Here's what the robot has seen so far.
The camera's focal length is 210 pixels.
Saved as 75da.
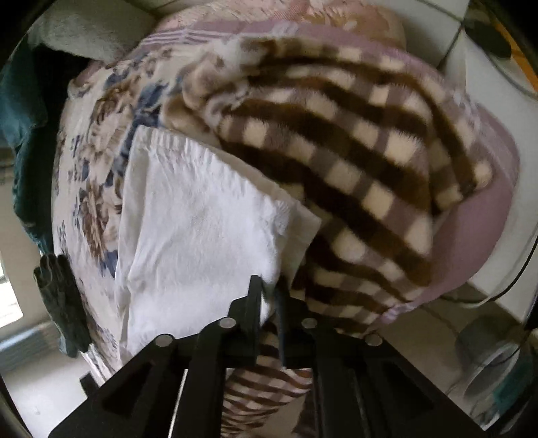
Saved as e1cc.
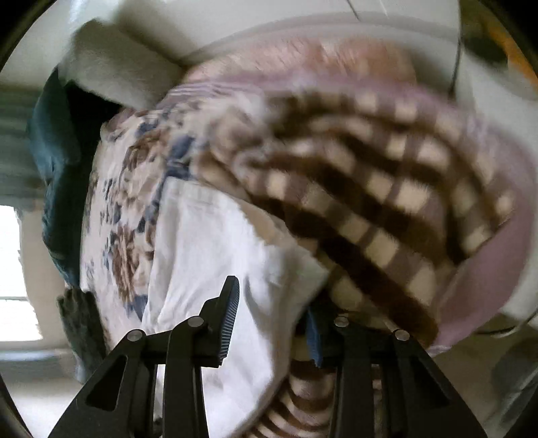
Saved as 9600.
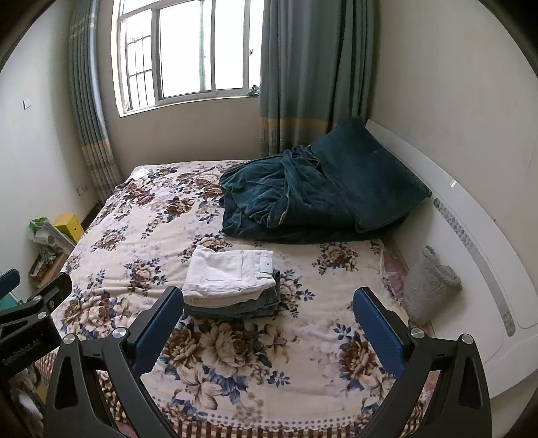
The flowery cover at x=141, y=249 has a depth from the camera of 84.8 centimetres.
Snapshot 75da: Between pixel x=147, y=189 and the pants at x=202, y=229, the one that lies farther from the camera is pixel x=147, y=189.
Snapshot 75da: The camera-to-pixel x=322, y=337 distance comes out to 6.4 centimetres.
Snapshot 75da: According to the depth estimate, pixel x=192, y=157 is 13.9 centimetres from the camera.
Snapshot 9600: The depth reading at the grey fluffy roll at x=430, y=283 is 57.2 centimetres.
